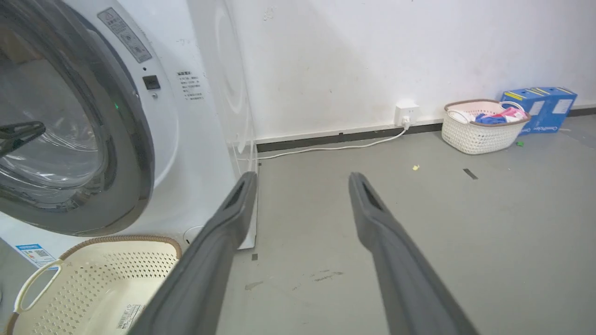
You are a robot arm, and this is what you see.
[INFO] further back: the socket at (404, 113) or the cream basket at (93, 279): The socket.
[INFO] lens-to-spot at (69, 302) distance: 19 inches.
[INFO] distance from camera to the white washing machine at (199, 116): 16 inches.
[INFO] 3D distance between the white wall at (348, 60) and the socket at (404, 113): 14 inches.
